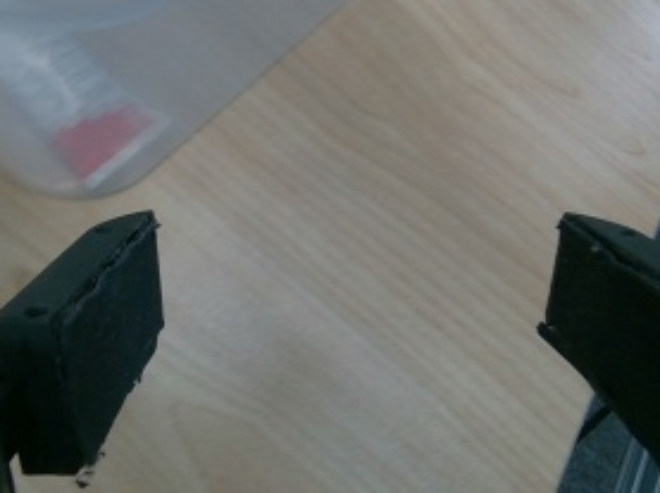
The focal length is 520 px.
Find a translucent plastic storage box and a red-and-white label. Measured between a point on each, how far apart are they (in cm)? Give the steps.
Translucent plastic storage box: pixel (163, 17), depth ≈ 19.5 cm
Red-and-white label: pixel (91, 125), depth ≈ 16.1 cm
Difference in the image plane ≈ 4.7 cm
Depth difference = 19.5 - 16.1 = 3.4 cm
Straight-line distance = √(difference in the image plane² + depth difference²) = √(4.7² + 3.4²) = 5.8 cm
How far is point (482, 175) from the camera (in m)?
0.215
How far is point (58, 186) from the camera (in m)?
0.160
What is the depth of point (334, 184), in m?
0.192
